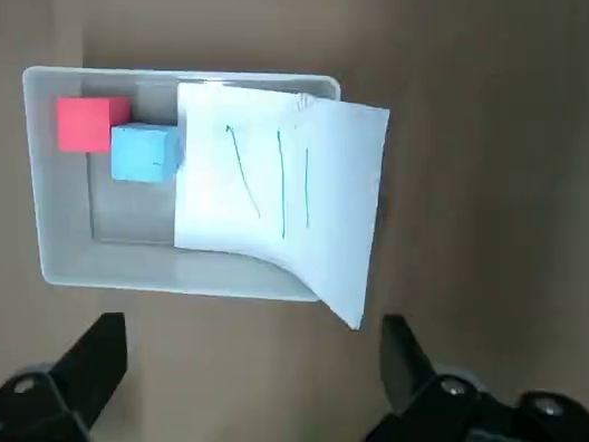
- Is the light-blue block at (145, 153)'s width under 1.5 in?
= no
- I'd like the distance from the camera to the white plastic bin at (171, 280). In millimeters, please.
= 497
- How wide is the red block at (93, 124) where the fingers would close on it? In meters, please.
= 0.066
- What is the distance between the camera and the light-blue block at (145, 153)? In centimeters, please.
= 48.9
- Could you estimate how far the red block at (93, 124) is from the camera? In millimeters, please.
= 481
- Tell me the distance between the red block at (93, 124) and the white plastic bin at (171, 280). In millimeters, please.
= 197
